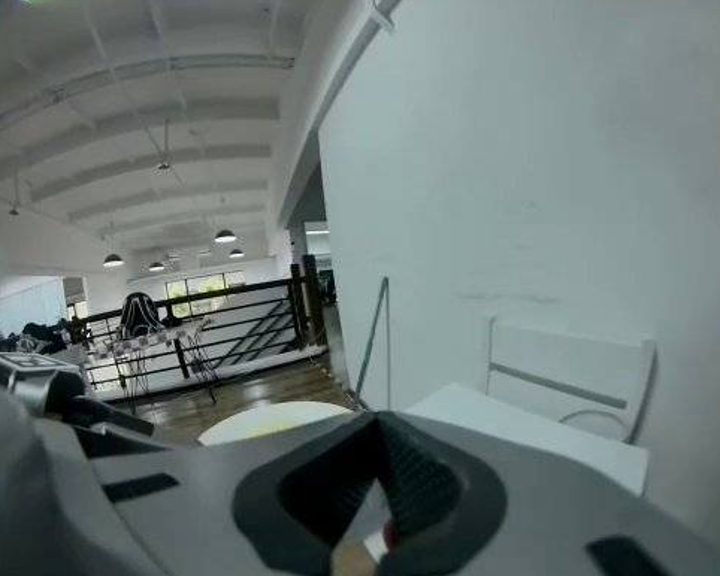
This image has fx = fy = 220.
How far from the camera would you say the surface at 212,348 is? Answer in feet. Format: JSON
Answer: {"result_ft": 7.6}
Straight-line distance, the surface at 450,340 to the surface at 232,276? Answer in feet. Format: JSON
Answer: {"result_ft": 18.3}
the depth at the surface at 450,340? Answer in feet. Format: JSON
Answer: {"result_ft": 2.1}
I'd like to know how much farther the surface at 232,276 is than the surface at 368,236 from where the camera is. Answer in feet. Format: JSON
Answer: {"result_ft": 13.3}
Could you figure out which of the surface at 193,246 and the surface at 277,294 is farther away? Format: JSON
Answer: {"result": "surface at 193,246"}
